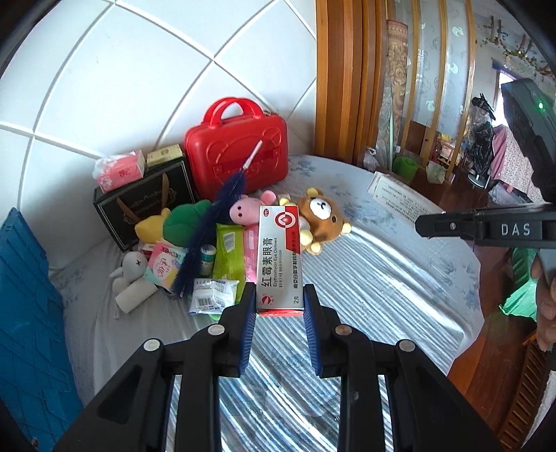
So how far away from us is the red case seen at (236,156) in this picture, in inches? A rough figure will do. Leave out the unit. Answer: 21
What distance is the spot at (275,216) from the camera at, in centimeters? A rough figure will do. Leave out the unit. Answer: 14
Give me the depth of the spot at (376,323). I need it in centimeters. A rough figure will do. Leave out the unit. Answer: 35
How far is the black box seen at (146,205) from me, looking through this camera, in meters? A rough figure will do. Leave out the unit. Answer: 0.48
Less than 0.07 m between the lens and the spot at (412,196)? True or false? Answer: False.
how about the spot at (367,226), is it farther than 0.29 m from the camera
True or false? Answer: True.
